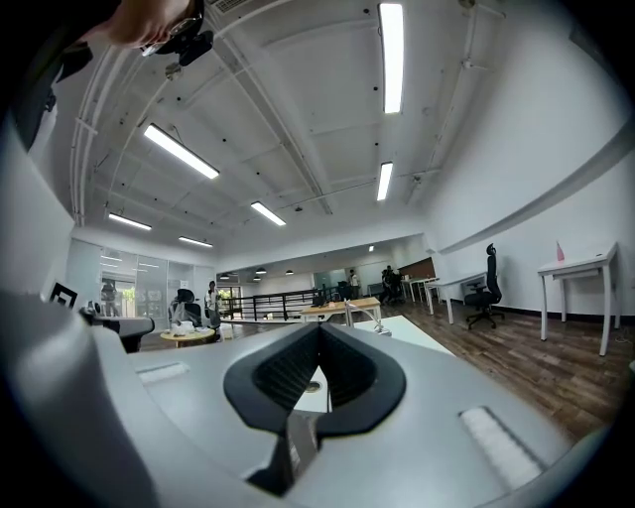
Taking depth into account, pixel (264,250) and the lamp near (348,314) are 493.5 centimetres apart.
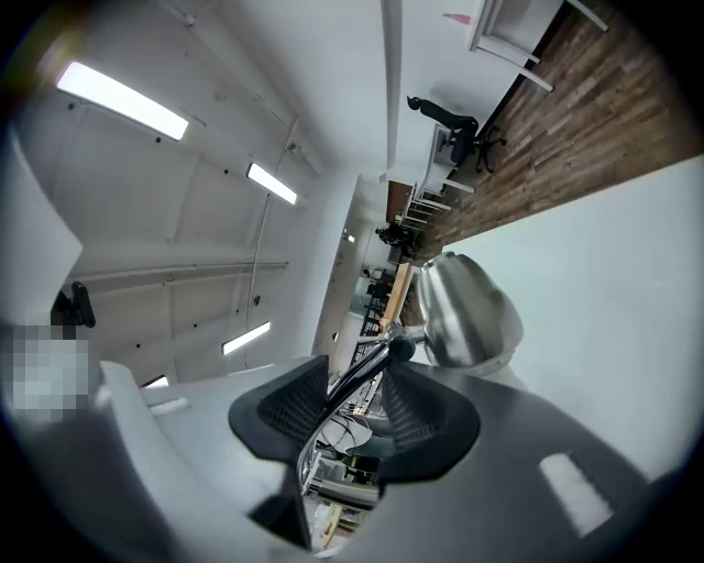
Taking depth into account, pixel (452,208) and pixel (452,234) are 63.6 centimetres apart.
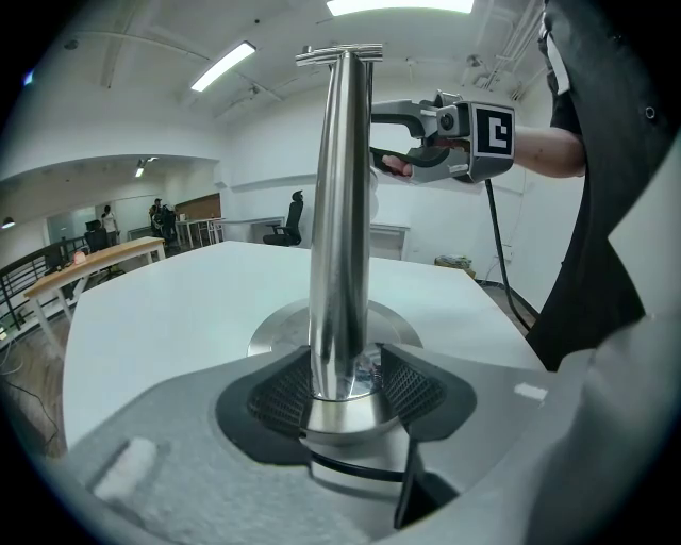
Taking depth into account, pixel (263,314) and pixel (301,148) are 291.4 centimetres apart.
